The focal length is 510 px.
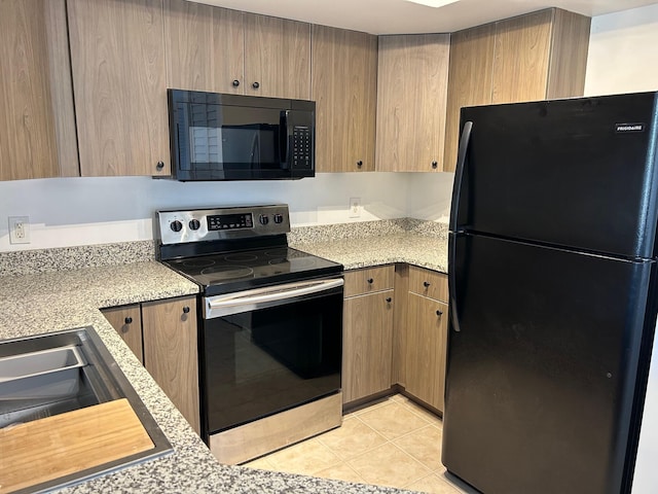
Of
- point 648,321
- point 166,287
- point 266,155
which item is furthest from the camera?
point 266,155

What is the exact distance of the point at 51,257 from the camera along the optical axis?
2.30 metres

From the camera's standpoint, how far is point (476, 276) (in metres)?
1.99

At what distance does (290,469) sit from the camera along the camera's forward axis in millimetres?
2355

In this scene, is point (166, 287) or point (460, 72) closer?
point (166, 287)

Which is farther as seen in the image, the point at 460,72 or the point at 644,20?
the point at 460,72

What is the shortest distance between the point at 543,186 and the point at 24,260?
2.16m

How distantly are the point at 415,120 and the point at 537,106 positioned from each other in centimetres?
118

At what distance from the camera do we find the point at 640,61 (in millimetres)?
2332

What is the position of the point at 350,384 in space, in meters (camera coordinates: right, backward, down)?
(0.12, -2.77, 0.75)

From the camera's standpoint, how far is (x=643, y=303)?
61.6 inches

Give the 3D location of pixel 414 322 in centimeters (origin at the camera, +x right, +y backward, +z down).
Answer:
(47, -278, 41)

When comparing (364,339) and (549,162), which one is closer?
(549,162)

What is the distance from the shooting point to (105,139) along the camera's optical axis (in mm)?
2123

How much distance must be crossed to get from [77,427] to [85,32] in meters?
1.64

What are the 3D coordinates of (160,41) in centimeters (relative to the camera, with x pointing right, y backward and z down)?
(-72, -218, -88)

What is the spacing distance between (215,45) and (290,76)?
1.35ft

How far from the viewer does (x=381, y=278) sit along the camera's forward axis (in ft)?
9.03

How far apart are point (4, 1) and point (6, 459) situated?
5.08 feet

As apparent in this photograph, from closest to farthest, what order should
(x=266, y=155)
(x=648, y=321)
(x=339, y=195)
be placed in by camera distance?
1. (x=648, y=321)
2. (x=266, y=155)
3. (x=339, y=195)

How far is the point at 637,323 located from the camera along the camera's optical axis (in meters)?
1.58

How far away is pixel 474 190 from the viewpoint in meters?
1.97

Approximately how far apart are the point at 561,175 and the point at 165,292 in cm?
155
